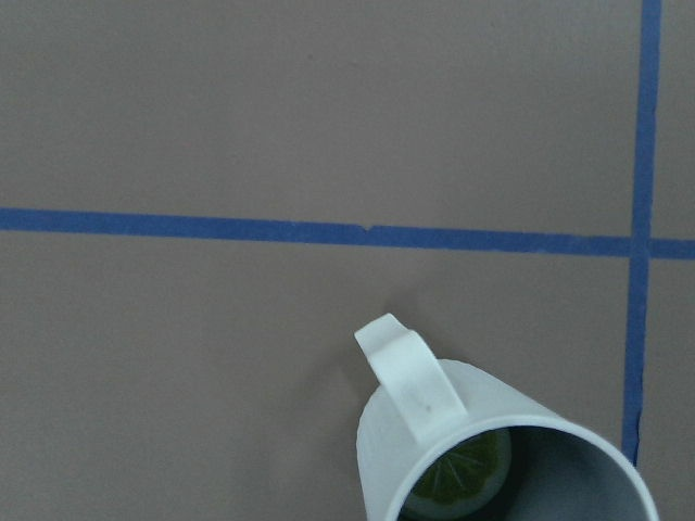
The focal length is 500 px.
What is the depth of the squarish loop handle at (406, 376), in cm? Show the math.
Actual span ≈ 1.9 cm
Opposite edges: (385, 389), (435, 359)
Span in pixels = √((435 - 385)² + (389 - 359)²) = 58 px
Depth = focal length × actual span / span in pixels = 500 × 1.9 / 58 = 16.4 cm
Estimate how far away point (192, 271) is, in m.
0.230
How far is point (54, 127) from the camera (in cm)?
22.6
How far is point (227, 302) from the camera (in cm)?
23.1
